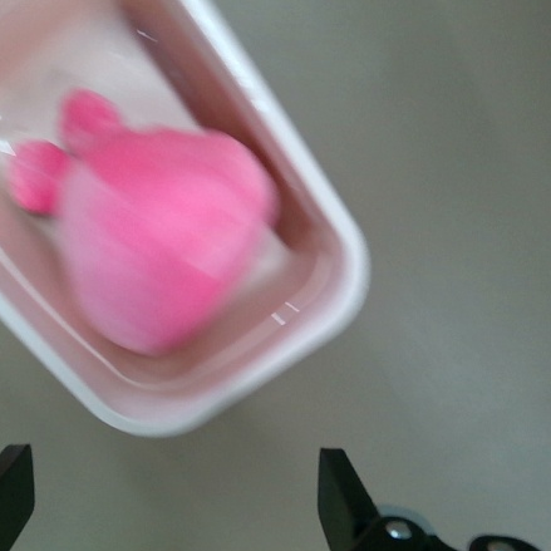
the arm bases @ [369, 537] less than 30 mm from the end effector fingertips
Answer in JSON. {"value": false}
